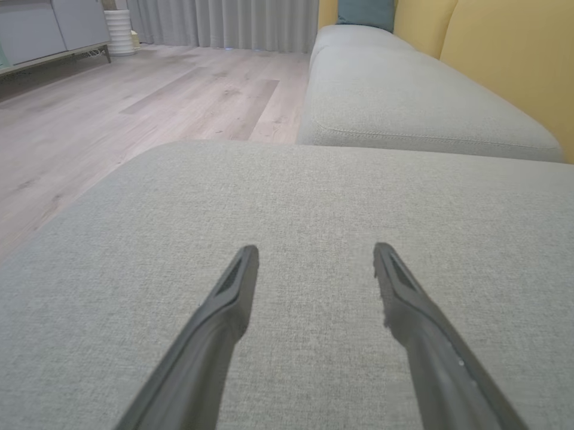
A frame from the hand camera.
Between the spot at pixel x=358, y=89 and the spot at pixel x=124, y=128, the lens is nearest to the spot at pixel x=358, y=89.
Looking at the spot at pixel x=449, y=107 and the spot at pixel x=143, y=100, what sits nearer the lens is the spot at pixel x=449, y=107.
Along the camera's viewing axis, the spot at pixel x=463, y=189 is 29.5 cm out.
